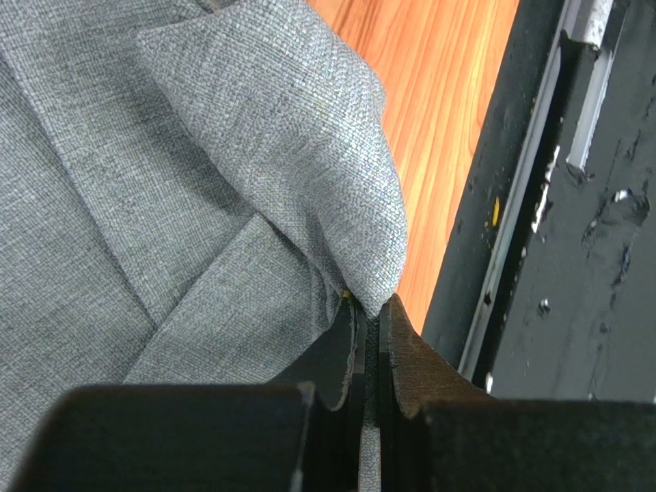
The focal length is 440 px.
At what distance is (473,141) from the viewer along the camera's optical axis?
174 millimetres

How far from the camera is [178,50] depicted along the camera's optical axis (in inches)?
4.21

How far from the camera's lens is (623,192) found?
0.202 metres

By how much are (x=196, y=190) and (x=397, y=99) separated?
0.256 ft

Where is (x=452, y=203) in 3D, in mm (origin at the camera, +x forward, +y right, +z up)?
(173, 50, 17)

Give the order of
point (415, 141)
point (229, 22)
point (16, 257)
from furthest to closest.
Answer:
1. point (415, 141)
2. point (16, 257)
3. point (229, 22)

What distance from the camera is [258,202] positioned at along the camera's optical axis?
0.132 meters

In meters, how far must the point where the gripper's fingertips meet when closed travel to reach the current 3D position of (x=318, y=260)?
0.025

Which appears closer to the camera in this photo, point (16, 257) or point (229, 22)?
point (229, 22)

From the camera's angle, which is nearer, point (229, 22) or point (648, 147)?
point (229, 22)

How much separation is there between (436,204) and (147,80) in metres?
0.106

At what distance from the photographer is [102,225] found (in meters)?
0.129

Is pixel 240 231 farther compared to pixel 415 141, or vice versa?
pixel 415 141

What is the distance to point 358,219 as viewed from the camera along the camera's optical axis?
11.8cm

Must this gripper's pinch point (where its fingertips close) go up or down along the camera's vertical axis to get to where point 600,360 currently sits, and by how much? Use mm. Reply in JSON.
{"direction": "down", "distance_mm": 36}

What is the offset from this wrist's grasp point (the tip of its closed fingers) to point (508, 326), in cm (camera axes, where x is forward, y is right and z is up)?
(3.8, 6.3, -1.5)

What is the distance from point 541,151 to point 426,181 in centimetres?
6.7

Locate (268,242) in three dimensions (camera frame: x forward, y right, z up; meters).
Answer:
(0.143, -0.018, 0.001)

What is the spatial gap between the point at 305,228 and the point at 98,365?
72 mm

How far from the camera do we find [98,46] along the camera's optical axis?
124 mm

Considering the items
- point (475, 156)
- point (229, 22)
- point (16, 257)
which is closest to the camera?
point (229, 22)

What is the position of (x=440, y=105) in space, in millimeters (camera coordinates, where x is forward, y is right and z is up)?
(167, 43, 54)

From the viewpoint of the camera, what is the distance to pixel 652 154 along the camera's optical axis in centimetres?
20.6

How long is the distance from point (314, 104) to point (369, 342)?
0.191 feet

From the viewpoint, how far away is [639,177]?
20.5 centimetres

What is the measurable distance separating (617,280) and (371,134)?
0.166m

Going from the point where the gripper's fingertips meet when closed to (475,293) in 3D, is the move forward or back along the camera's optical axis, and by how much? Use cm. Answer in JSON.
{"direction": "forward", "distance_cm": 5.5}
